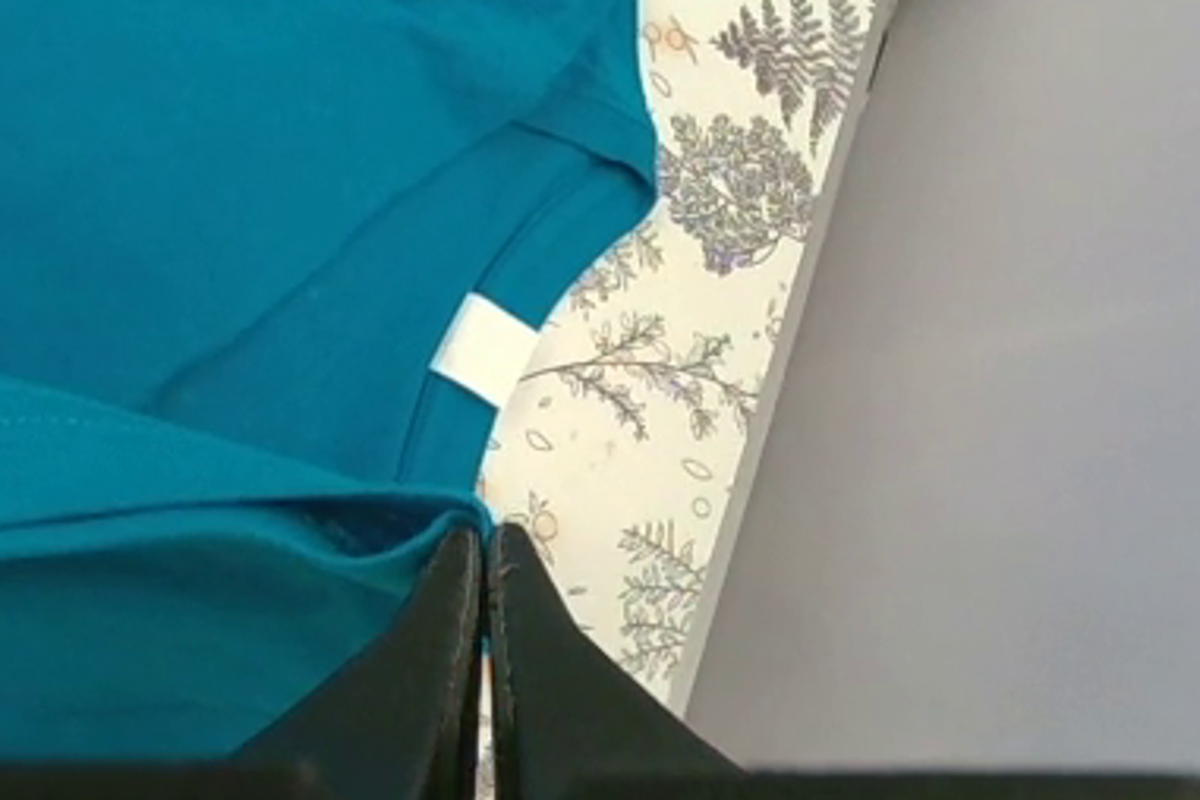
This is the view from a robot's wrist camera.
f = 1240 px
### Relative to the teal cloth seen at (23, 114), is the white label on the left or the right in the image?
right

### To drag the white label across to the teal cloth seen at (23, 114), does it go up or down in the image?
up

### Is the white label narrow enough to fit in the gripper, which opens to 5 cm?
yep

